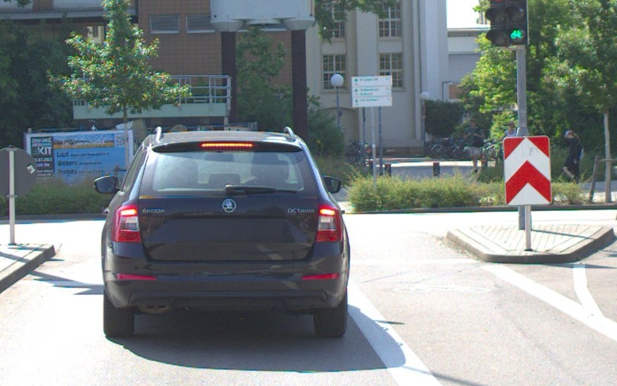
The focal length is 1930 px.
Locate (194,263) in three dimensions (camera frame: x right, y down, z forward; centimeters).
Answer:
(-75, 47, 1278)

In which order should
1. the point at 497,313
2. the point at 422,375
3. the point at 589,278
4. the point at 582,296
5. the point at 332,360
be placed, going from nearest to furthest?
the point at 422,375 < the point at 332,360 < the point at 497,313 < the point at 582,296 < the point at 589,278

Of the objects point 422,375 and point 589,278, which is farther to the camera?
point 589,278

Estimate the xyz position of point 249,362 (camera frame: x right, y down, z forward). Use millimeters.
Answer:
(-380, 1075, 12374)

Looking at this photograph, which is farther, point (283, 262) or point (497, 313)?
point (497, 313)

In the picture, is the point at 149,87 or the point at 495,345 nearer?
the point at 495,345

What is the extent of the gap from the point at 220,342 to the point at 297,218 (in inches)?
45.0

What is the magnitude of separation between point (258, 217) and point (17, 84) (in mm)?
50075

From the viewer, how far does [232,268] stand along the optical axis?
501 inches

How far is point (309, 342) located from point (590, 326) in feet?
8.17

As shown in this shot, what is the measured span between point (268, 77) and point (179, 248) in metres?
58.7

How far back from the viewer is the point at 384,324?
14733mm

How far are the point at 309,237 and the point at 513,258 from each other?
8.69 m

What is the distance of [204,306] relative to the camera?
12784 millimetres

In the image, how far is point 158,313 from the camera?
44.4 ft

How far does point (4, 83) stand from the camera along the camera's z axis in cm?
6104

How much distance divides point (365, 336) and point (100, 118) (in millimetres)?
46393

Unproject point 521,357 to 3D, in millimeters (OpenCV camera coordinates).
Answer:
(1400, 1078, 12793)

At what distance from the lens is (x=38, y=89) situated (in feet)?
220

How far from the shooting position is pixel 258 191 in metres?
12.8

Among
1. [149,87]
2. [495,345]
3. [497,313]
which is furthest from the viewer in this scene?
[149,87]

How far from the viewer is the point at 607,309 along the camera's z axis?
631 inches

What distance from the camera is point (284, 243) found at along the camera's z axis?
12.9 meters
